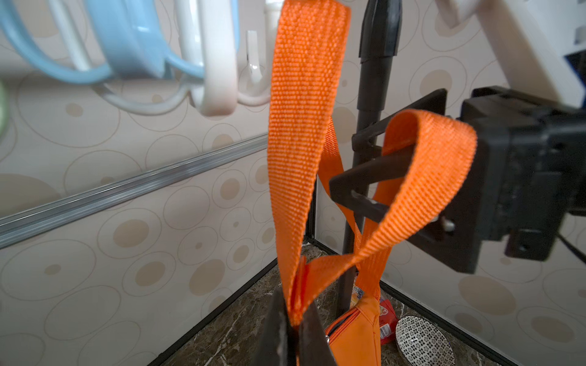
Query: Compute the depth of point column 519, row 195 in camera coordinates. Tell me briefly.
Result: Roughly 83 millimetres.
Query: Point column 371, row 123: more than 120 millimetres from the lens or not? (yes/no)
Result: Yes
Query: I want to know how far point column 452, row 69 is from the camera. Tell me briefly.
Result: Close to 420 millimetres.
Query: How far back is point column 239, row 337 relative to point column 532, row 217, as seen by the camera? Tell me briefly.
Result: 452 millimetres, approximately.
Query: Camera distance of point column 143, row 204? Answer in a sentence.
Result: I'd estimate 408 millimetres.
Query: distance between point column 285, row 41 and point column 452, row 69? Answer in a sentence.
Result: It comes to 516 millimetres.
